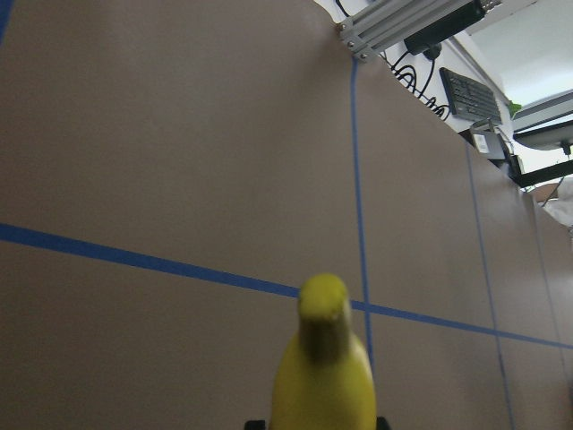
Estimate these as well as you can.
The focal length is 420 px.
Not the pixel distance, the real one: how far is the spot at pixel column 562, row 386 from the spot at pixel column 190, row 283? Answer in a sentence. It comes to 39.5 inches.
camera to the spot at pixel column 190, row 283 distance pls
Answer in a sentence. Its depth is about 13.1 inches.
I'd like to know the distance between the spot at pixel column 268, row 372 and the spot at pixel column 233, row 348. Answer in a sentence. They're about 1.7 inches apart.
Tell me the distance between the camera and the spot at pixel column 233, row 348. Tell me briefly. Roughly 13.7 inches.
Need the closer of the spot at pixel column 562, row 386 and the spot at pixel column 523, row 141 to the camera. Answer in a sentence. It's the spot at pixel column 562, row 386.
Distance between the spot at pixel column 462, row 43 and the spot at pixel column 286, row 377 please
Tell me briefly. Straight line: 57.5 inches.
Which is closer: the spot at pixel column 286, row 377, the spot at pixel column 268, row 372? Tell me briefly. The spot at pixel column 286, row 377, it seems.
What's the depth of the spot at pixel column 462, row 43 in this frame? Tell me briefly. 54.0 inches, roughly.
